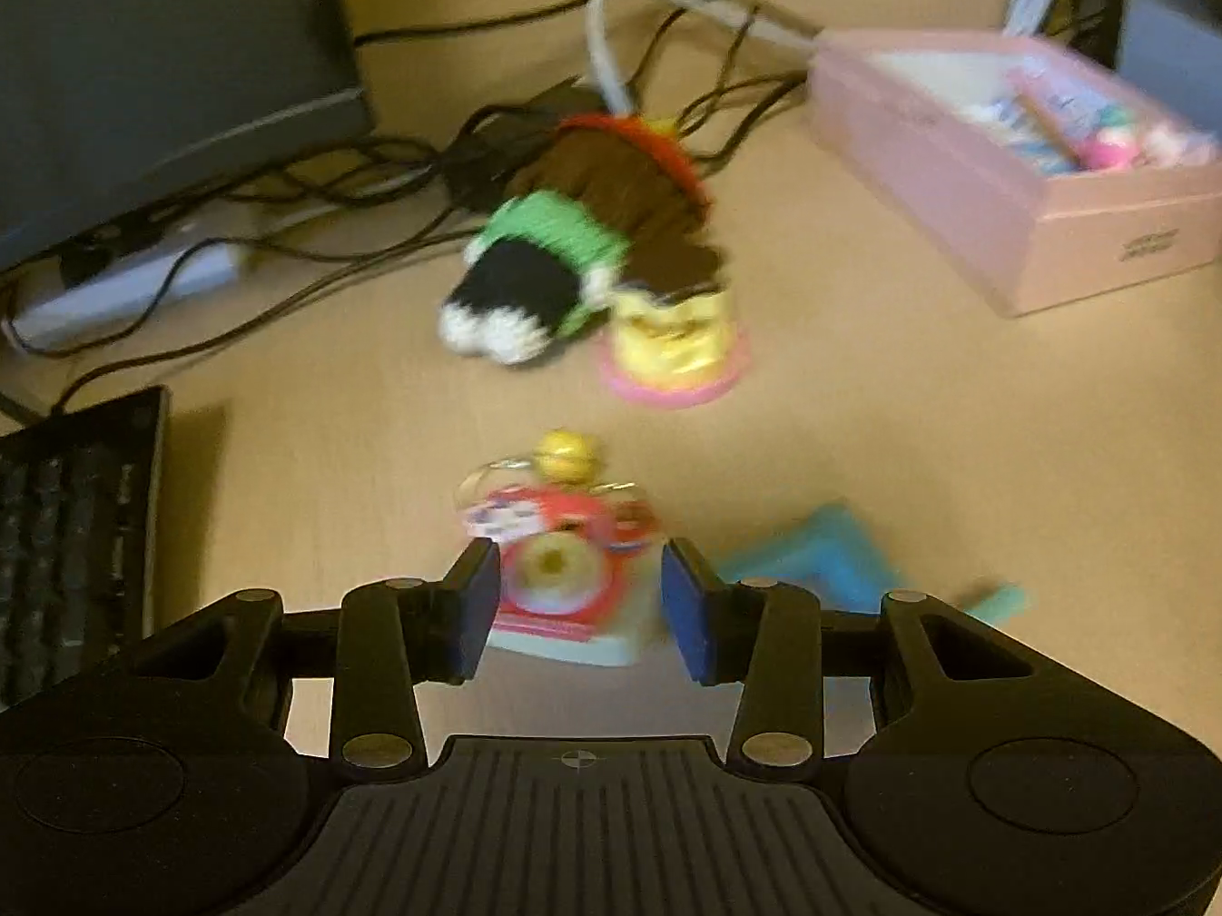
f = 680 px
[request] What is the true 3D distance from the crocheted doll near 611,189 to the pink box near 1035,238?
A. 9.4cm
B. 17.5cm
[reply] B. 17.5cm
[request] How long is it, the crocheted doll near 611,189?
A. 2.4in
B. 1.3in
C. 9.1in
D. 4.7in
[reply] D. 4.7in
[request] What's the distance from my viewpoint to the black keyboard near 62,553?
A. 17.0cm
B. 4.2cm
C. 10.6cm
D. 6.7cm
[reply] A. 17.0cm
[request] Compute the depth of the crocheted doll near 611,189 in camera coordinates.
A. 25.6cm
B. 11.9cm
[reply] A. 25.6cm
